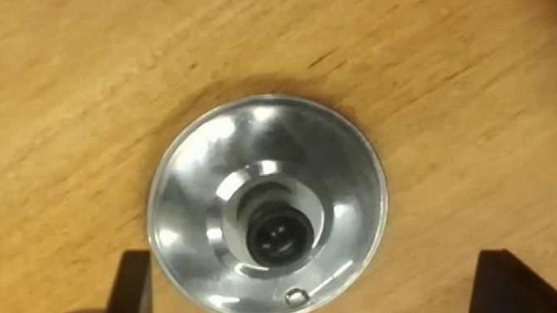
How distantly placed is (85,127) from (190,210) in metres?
0.051

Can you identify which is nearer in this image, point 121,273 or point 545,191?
point 121,273

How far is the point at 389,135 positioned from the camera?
0.808 ft

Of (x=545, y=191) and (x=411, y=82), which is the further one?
(x=545, y=191)

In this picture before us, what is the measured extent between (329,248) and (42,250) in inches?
4.55

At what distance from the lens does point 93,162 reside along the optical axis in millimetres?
228

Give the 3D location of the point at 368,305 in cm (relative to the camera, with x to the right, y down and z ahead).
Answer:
(3.9, 6.6, 26.7)

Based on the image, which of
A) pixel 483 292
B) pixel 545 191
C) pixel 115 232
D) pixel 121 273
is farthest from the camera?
pixel 545 191

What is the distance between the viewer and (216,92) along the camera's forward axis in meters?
0.229

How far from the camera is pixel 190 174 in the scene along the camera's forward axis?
22.7cm

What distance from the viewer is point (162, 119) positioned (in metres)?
0.228

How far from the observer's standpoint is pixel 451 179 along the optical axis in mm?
257

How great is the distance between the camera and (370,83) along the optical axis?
0.784 feet

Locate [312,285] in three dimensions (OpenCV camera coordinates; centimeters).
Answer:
(1.4, 5.3, 24.6)

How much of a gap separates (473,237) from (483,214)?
0.42 inches

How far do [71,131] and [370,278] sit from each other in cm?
13.9

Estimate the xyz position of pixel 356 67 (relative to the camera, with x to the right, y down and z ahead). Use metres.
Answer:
(0.029, -0.033, 0.236)

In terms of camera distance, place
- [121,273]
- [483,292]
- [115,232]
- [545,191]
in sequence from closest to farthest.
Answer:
[121,273] → [483,292] → [115,232] → [545,191]

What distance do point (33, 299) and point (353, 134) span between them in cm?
14.7

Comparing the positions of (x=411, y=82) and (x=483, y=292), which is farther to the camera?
(x=411, y=82)

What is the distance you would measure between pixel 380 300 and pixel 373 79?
97mm

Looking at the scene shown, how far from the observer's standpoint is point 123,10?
0.705 feet

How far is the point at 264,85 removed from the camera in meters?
0.231
